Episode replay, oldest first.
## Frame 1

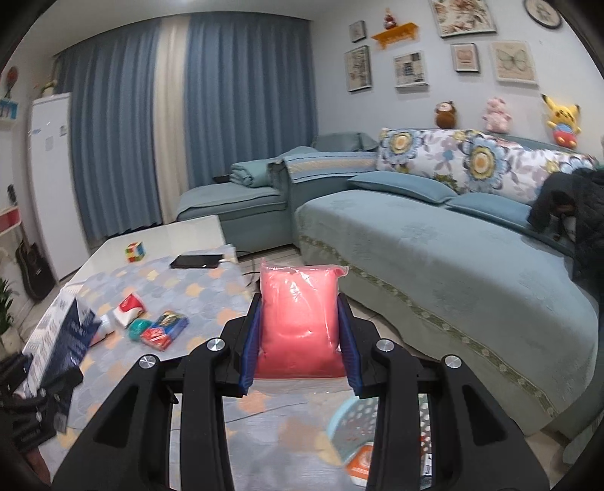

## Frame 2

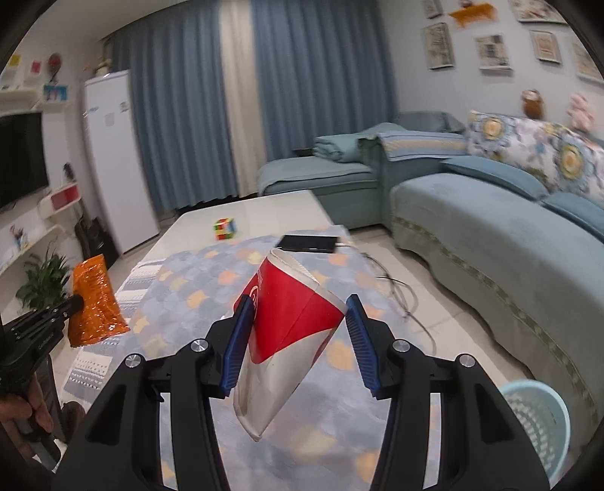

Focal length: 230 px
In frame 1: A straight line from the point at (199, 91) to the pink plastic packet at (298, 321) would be 256.8 cm long.
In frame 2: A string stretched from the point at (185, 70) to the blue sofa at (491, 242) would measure 263.0 cm.
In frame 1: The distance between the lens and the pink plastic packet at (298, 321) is 10.3 cm.
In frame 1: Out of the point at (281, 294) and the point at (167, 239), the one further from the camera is the point at (167, 239).
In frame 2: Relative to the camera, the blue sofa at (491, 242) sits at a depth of 59.4 cm.
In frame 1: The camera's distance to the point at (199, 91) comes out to 182.0 cm.
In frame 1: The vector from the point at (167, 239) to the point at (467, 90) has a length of 188.5 cm.
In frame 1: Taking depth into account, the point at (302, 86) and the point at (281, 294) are 286.3 cm apart.
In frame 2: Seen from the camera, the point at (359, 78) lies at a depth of 194.9 cm.
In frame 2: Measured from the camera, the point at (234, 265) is 57.6 cm away.
